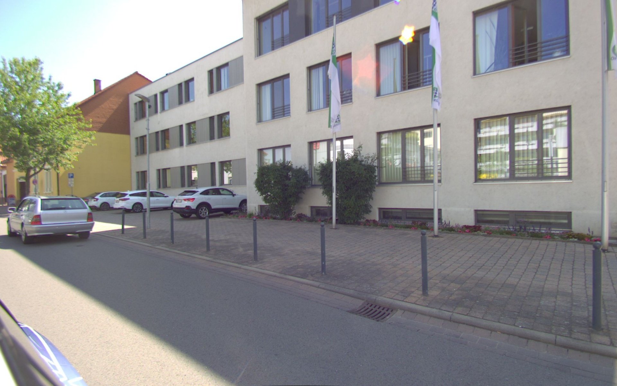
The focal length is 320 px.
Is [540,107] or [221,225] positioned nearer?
[540,107]

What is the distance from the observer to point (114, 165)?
102ft

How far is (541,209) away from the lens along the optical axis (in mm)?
8954

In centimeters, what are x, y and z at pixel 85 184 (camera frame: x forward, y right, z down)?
(2926, -1994, -65)

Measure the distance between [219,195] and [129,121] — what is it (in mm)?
21204

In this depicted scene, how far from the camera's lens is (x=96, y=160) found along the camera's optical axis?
29.9 metres

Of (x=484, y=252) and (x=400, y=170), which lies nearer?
(x=484, y=252)

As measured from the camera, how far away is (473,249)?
708cm

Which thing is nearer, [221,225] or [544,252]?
[544,252]

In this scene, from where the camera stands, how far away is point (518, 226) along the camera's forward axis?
948 cm

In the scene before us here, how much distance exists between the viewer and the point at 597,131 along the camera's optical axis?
322 inches

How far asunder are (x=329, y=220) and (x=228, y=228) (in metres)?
3.88

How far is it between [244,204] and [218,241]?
8.83m

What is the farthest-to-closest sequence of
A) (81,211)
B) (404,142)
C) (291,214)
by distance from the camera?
(291,214) → (404,142) → (81,211)

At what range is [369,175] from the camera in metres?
10.9

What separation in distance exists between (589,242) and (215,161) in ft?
67.8

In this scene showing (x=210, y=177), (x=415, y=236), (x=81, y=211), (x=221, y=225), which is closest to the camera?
(x=415, y=236)

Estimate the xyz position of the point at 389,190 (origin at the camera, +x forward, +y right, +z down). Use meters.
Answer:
(11.80, 3.16, -0.06)

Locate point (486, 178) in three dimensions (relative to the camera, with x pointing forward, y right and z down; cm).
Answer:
(1017, 579, -43)

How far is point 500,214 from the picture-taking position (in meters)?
10.2

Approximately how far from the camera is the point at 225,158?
22.3 meters

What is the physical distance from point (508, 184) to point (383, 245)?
15.0 ft

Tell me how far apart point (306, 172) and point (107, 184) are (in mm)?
25260
